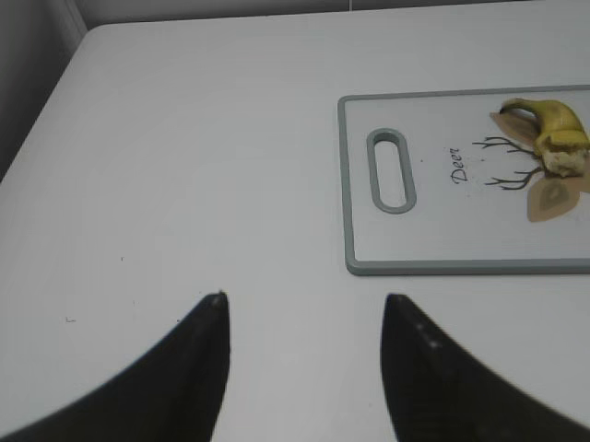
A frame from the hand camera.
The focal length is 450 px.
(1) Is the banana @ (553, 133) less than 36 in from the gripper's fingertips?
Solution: yes
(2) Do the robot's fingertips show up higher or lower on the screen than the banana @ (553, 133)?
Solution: lower
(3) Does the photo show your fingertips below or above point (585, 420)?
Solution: above
